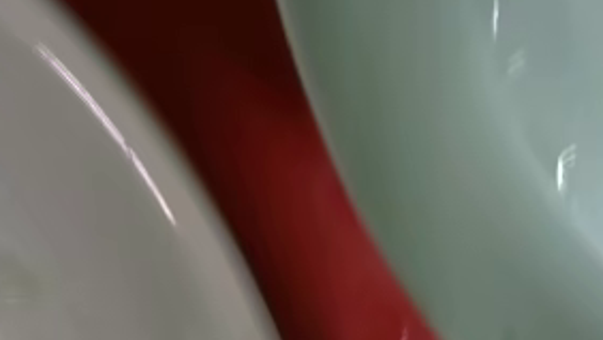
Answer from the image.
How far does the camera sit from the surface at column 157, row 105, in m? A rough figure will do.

Its depth is about 0.09 m.

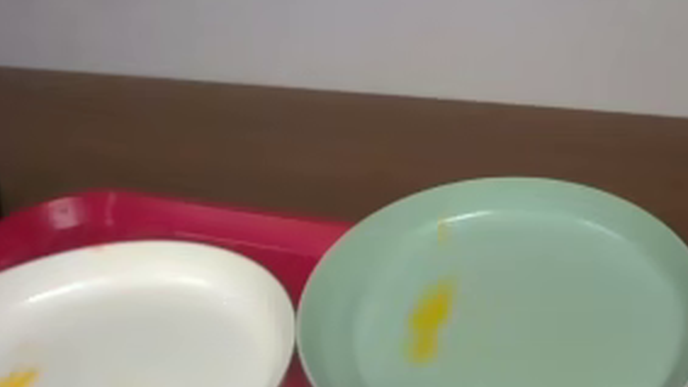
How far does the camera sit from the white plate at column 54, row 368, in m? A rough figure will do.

Its depth is about 0.39 m.

